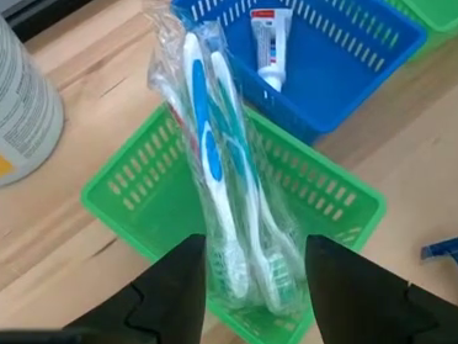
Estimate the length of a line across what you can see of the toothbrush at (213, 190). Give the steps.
Actual size ≈ 14.7 cm
Opposite edges: (183, 53), (237, 299)
Size in pixels = √((237 - 183)² + (299 - 53)²) = 252 px
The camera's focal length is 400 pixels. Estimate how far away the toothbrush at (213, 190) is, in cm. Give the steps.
Distance from the camera = focal length × actual size / size in pixels = 400 × 14.7 / 252 = 23.3 cm
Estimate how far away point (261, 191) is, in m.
0.247
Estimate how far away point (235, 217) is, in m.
0.239
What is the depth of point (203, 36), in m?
0.236
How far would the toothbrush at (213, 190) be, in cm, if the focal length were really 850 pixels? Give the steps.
Distance from the camera = focal length × actual size / size in pixels = 850 × 14.7 / 252 = 49.6 cm
